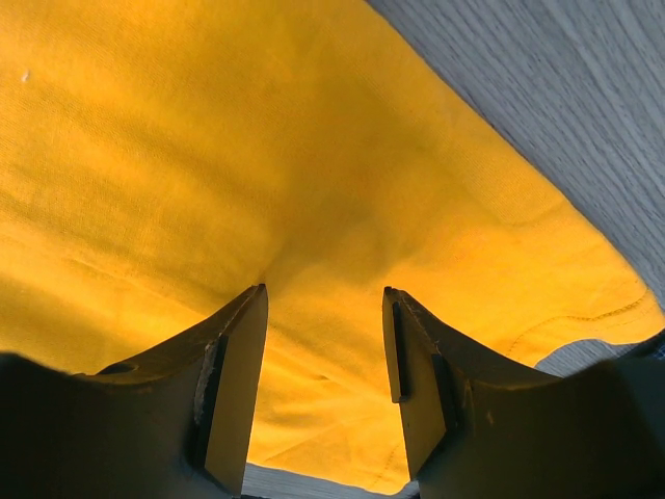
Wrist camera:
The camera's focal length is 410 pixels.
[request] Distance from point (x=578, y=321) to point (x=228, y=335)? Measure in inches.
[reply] 6.5 inches
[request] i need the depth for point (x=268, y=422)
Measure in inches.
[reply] 8.2 inches
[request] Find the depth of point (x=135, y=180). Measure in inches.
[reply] 4.7 inches
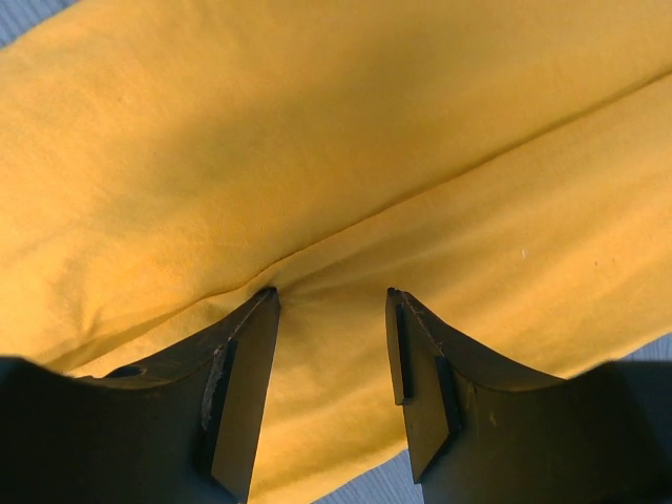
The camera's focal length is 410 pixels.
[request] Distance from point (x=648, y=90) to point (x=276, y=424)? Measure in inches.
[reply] 7.3 inches
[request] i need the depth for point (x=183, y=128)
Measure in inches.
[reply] 4.8 inches
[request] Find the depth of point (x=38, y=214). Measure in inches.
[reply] 4.8 inches
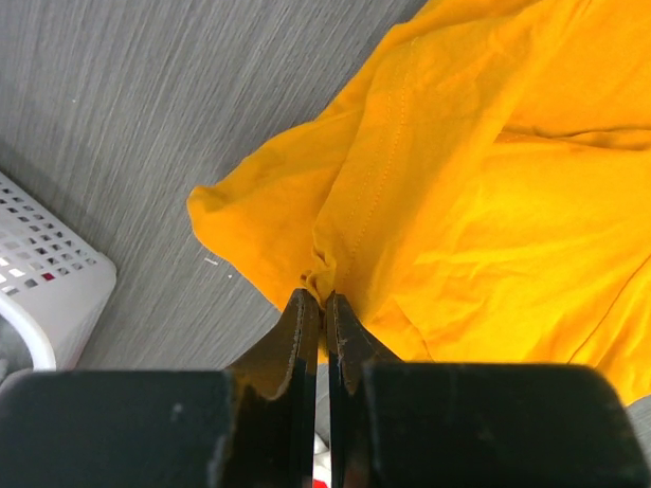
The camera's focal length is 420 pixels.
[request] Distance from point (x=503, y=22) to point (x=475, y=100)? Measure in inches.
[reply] 1.3 inches
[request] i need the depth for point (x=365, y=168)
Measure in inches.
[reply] 8.1 inches
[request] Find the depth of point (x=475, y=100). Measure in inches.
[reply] 7.4 inches
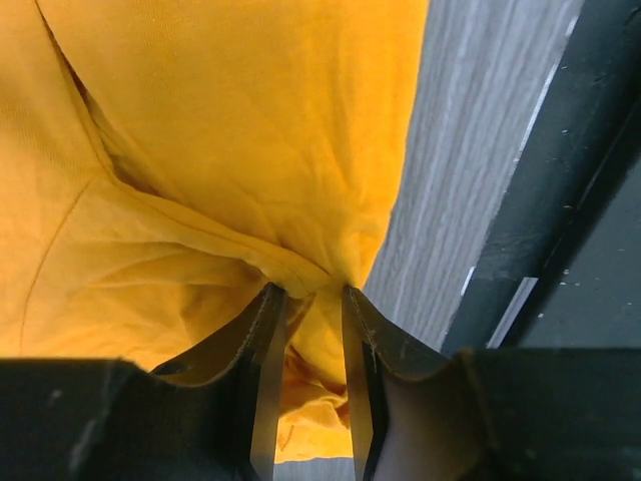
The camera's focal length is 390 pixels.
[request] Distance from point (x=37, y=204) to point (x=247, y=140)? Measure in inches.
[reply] 3.0 inches
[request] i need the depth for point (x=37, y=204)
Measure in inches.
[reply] 5.2 inches
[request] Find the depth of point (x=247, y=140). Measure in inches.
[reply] 4.8 inches
